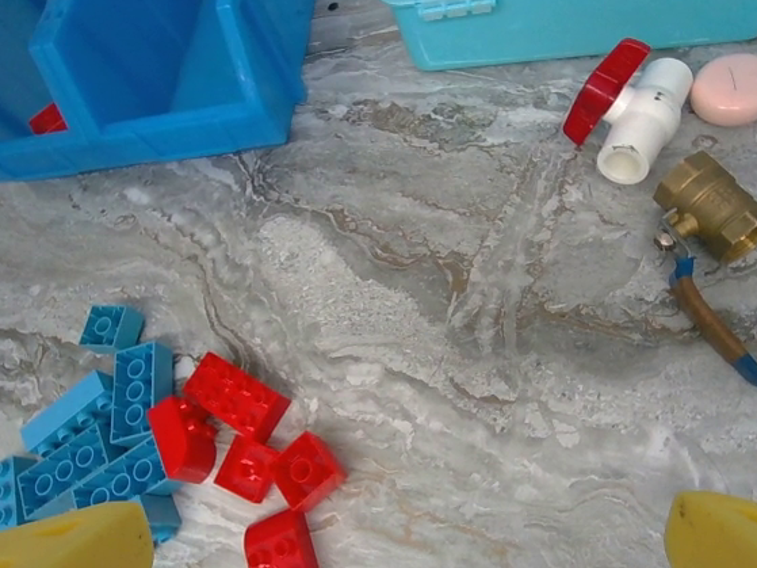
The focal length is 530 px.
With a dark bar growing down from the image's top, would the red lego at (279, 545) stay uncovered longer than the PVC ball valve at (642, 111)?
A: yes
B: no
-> A
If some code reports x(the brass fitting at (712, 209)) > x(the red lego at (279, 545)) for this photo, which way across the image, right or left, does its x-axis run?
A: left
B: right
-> B
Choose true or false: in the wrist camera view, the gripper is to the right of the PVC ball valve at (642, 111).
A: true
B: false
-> B
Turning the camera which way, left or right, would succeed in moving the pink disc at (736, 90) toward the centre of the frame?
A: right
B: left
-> A
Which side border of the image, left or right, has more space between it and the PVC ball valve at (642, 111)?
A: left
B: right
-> A
